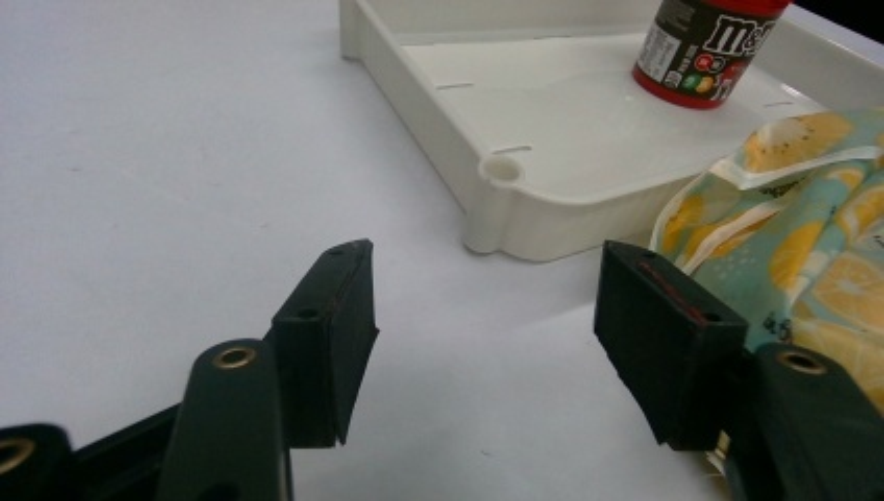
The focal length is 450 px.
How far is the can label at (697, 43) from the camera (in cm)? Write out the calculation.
Real size: about 6.2 cm
Edge pixels: (650, 25), (747, 63)
Size in the image = sqrt((747 - 650)^2 + (63 - 25)^2) = 104 px
Depth = focal length * real size / size in the image = 450 * 6.2 / 104 = 26.8 cm
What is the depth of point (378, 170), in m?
0.207
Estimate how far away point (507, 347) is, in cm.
15.4
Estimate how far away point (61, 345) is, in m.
0.133
